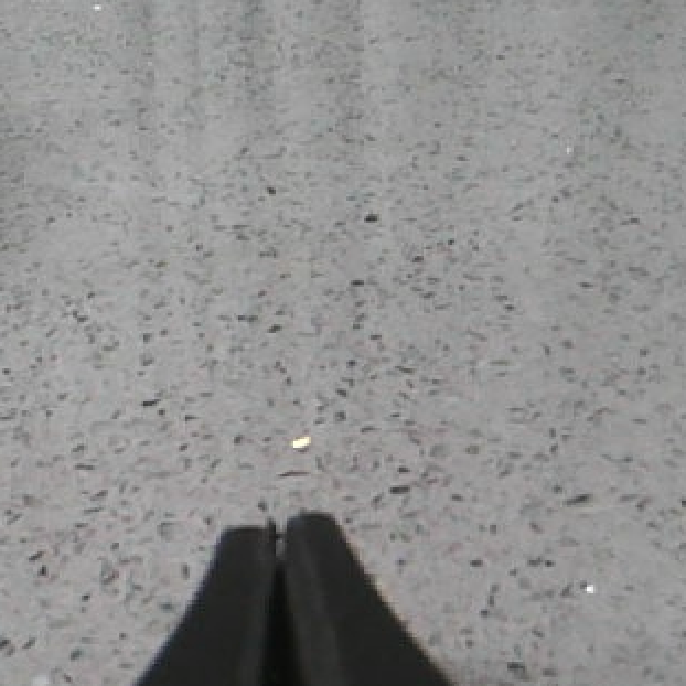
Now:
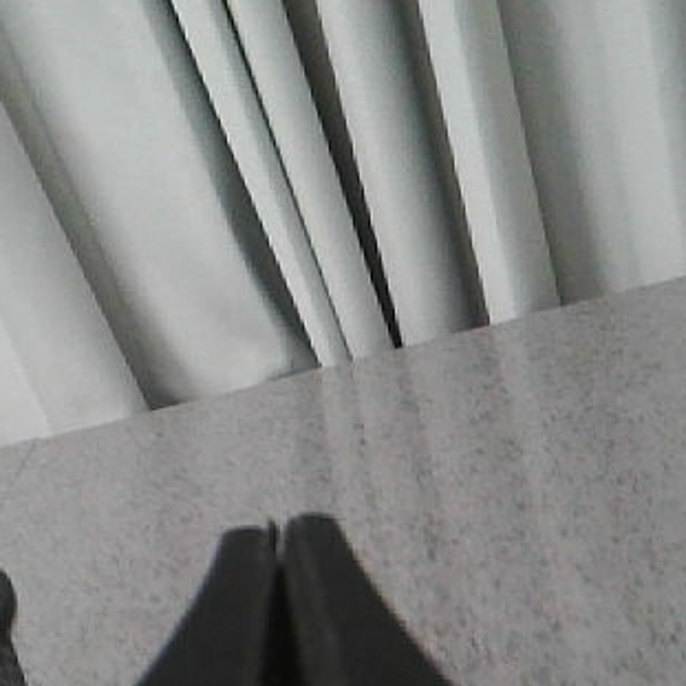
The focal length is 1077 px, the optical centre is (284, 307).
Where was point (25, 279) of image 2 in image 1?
out of view
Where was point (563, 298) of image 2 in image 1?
out of view
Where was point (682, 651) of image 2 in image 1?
[506, 70]
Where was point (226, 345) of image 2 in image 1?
out of view
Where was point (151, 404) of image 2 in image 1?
out of view
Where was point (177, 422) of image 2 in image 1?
out of view
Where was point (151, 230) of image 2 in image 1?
out of view
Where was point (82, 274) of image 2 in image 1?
out of view
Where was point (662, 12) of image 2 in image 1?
out of view
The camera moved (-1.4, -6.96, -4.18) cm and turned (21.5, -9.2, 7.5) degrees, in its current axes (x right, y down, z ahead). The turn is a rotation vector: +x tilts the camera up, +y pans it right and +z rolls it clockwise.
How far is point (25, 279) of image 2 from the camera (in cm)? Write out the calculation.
In image 1: out of view, so can't triangulate
Depth ~ 66.7 cm
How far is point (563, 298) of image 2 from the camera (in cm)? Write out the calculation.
In image 1: out of view, so can't triangulate
Depth ~ 72.8 cm
